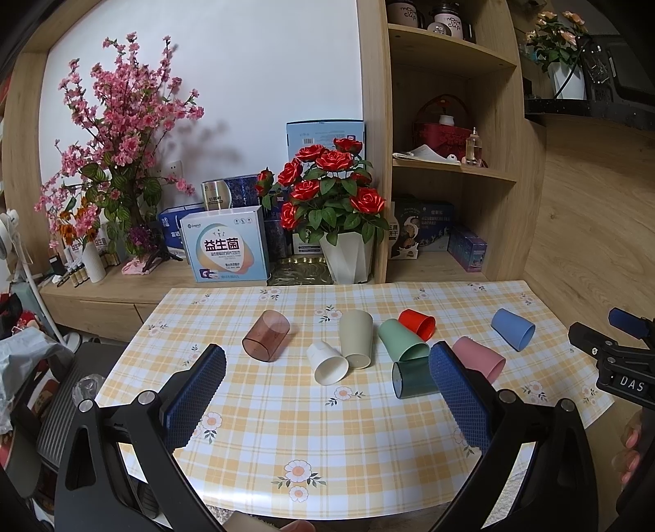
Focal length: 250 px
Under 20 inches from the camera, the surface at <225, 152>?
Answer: No.
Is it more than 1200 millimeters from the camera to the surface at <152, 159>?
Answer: No.
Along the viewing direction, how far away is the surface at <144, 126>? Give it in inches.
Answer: 23.1
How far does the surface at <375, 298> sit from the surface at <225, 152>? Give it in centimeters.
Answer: 81.2
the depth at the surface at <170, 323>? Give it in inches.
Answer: 23.0
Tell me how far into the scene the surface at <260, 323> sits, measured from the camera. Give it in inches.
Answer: 19.7
